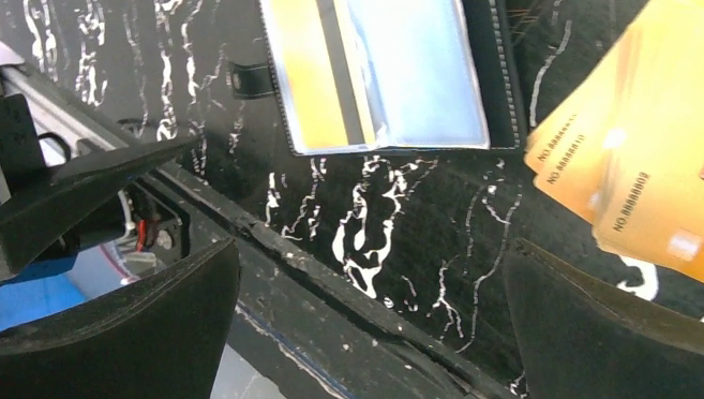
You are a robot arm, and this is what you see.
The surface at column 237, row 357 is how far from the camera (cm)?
43.7

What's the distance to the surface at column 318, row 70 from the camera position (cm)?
24.7

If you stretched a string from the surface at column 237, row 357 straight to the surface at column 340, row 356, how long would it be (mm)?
139

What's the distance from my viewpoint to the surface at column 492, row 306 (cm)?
23.9

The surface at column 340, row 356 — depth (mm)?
343

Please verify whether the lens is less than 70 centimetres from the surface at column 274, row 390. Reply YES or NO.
YES

